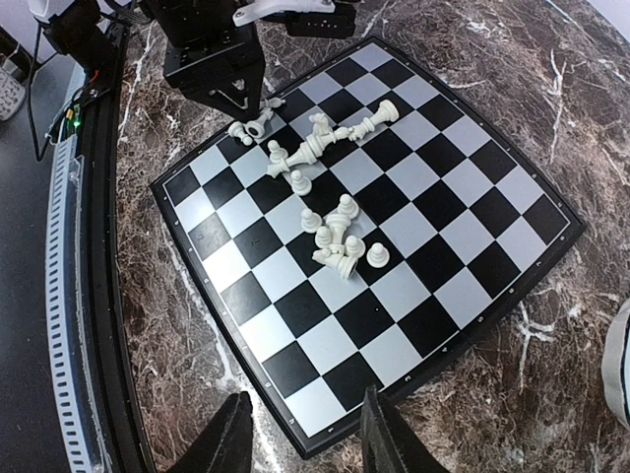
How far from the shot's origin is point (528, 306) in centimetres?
21.6

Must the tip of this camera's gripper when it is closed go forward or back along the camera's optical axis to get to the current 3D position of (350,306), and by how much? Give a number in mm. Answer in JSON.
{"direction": "forward", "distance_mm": 137}

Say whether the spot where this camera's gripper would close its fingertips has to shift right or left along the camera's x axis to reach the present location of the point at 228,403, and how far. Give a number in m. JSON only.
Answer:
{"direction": "left", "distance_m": 0.022}

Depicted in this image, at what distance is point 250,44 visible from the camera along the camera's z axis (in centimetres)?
19.1

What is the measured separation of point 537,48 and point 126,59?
57.4 cm

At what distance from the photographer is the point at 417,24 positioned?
32.6 cm

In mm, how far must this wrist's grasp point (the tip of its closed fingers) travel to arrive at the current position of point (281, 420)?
145

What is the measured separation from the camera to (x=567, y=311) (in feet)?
0.676

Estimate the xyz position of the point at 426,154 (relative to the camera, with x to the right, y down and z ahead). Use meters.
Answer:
(0.097, -0.067, 0.254)

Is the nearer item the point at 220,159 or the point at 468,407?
the point at 468,407

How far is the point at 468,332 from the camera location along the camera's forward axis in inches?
8.17

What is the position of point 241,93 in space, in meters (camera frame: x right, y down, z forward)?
(-0.058, -0.129, 0.281)

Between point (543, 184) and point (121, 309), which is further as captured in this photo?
point (121, 309)

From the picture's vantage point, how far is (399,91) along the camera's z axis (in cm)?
27.9

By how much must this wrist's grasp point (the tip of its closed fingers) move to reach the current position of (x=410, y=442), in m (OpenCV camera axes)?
(0.024, -0.005, -0.028)

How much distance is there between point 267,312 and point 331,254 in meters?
0.064

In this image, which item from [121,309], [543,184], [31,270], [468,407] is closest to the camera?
[468,407]

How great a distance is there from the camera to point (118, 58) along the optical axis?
1.409 ft

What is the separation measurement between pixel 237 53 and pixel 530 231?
0.244 m

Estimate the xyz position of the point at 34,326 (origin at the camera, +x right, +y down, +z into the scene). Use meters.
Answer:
(-0.326, 0.107, 0.306)

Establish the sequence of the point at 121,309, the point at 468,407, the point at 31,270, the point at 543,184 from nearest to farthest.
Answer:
the point at 468,407 → the point at 543,184 → the point at 121,309 → the point at 31,270

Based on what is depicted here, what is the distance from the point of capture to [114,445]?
246 mm

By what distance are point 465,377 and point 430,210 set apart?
127 millimetres

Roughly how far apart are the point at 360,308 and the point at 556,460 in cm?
20.7

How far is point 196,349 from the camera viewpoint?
26.2 cm

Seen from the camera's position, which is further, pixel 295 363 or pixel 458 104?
pixel 458 104

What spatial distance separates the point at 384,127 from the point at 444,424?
0.784ft
